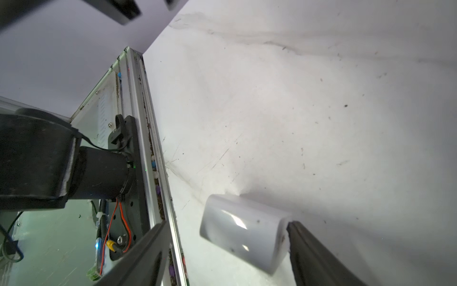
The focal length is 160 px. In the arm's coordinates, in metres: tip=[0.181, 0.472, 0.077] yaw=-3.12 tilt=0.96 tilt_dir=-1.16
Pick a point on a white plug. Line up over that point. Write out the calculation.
White plug: pixel (243, 233)
Going straight down, the gripper lands at: (230, 230)
Gap right in the picture ≈ 0.009 m
Gap up in the picture ≈ -0.001 m
Picture right, in the arm's axes = (cos(yaw), sin(yaw)) = (cos(-3.12), sin(-3.12)) = (-1.000, -0.022)
Picture up, in the arm's axes = (-sin(yaw), cos(yaw)) = (0.022, -1.000)
Move = gap right * picture right + gap up * picture up = 0.009 * (-1.000, -0.022) + (-0.001) * (0.022, -1.000) = (-0.009, 0.001) m
New position = tip + move = (0.181, 0.472) + (-0.009, 0.001) = (0.172, 0.473) m
Distance to move = sqrt((-0.009)^2 + 0.001^2) = 0.009 m
Lined up before moving (within 0.02 m)? 0.009 < 0.02, so yes
